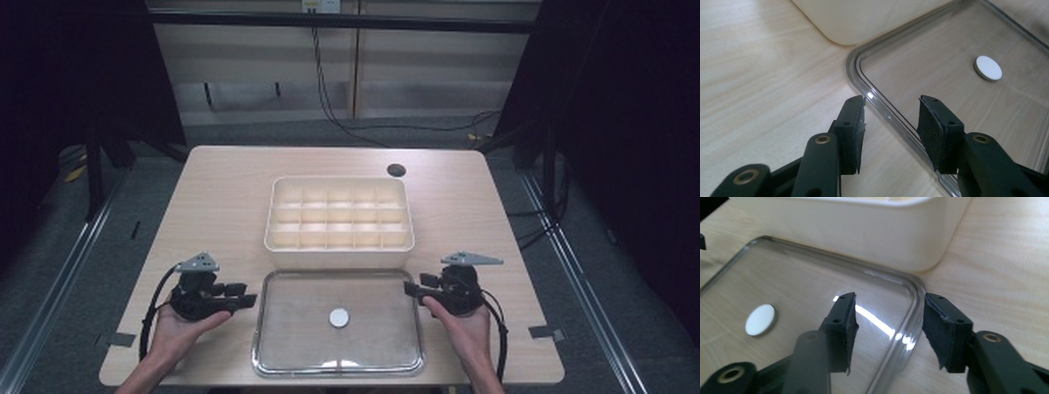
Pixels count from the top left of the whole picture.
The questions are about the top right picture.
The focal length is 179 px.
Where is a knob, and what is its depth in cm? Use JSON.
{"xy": [988, 68], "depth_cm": 21.0}
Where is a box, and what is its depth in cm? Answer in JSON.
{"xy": [865, 15], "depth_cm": 14.5}
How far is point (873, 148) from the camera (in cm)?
13.5
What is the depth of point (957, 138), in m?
0.073
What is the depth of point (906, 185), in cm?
12.8
